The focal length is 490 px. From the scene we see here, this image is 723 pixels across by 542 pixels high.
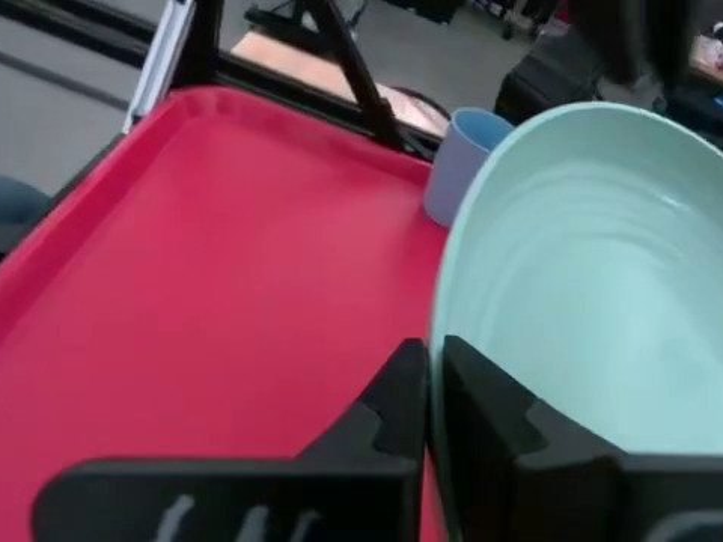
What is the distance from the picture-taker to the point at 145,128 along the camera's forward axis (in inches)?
16.12

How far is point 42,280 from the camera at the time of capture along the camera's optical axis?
30.9cm

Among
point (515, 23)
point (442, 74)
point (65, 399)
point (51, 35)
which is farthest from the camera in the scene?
point (515, 23)

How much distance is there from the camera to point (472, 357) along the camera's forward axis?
92mm

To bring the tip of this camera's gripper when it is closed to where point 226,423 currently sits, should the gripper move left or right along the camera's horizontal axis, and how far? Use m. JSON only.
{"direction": "left", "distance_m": 0.093}

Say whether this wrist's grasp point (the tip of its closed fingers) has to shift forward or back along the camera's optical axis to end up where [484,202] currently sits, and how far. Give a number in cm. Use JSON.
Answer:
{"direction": "forward", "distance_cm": 2.4}

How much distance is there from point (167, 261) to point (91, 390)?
0.106 metres

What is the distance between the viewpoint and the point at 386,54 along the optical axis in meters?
2.685

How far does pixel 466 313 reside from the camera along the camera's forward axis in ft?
0.424

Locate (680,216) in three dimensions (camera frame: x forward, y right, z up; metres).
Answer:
(0.180, 0.120, 0.021)

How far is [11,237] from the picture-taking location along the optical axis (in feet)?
1.057

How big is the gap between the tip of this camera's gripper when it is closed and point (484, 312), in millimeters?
35

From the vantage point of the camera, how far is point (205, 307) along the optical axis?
338mm

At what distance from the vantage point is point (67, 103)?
1492 mm

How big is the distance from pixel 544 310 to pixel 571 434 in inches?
3.72

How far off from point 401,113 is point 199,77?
228mm

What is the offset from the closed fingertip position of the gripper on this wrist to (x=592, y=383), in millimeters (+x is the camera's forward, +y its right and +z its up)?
(44, 59, -17)

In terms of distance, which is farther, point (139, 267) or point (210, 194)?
point (210, 194)

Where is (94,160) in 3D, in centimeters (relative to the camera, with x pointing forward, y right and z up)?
(39.0, -21.0, 8.7)

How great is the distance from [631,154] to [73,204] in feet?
1.098

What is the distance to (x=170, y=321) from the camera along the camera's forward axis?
32.3cm

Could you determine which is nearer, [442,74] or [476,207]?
[476,207]

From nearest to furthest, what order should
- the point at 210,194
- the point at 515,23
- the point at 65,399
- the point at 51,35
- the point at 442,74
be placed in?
the point at 65,399 < the point at 210,194 < the point at 51,35 < the point at 442,74 < the point at 515,23

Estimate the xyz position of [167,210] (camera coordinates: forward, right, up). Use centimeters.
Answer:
(38.4, -15.0, 4.7)

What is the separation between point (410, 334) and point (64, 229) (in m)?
0.251

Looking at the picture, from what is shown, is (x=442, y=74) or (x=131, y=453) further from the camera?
(x=442, y=74)

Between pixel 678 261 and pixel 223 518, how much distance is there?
193mm
